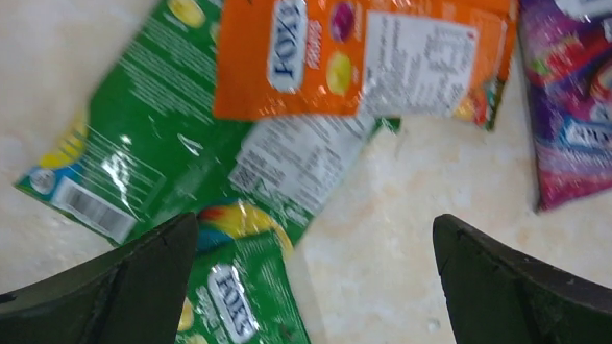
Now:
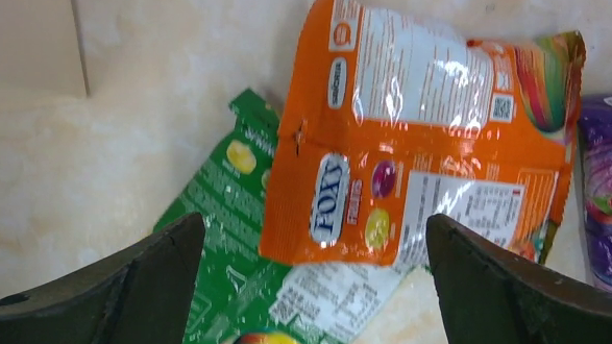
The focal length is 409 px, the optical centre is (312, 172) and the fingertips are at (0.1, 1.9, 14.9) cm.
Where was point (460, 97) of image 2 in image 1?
out of view
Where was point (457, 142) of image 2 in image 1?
out of view
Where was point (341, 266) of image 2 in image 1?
[303, 124]
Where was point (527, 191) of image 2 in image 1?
[479, 35]
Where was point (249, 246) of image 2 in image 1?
[202, 107]
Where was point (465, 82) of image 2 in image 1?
out of view
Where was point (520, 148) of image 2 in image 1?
out of view
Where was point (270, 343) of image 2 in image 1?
[233, 216]
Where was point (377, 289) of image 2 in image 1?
[340, 154]
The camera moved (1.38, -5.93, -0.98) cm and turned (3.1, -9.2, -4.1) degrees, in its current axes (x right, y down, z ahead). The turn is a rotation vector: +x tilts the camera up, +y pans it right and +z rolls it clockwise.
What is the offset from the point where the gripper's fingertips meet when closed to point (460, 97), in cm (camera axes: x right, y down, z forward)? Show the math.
Match in image 1: out of view, so can't triangulate
Depth ≈ 18.4 cm
Right of the camera = (x - centre x) · depth / focal length = (460 - 312) · 18.4 / 409 = 6.7 cm
Down from the camera = (y - centre y) · depth / focal length = (97 - 172) · 18.4 / 409 = -3.4 cm
Offset = (right, down, depth) - fingertips = (6.7, -3.4, 18.4) - (0.1, 1.9, 14.9) = (6.6, -5.3, 3.5) cm
Between the fingers? no
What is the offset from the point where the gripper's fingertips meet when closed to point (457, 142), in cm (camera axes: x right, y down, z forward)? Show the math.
Match in image 1: out of view, so can't triangulate
Depth ≈ 18.6 cm
Right of the camera = (x - centre x) · depth / focal length = (457 - 312) · 18.6 / 409 = 6.6 cm
Down from the camera = (y - centre y) · depth / focal length = (142 - 172) · 18.6 / 409 = -1.4 cm
Offset = (right, down, depth) - fingertips = (6.6, -1.4, 18.6) - (0.1, 1.9, 14.9) = (6.5, -3.3, 3.7) cm
Between the fingers? no
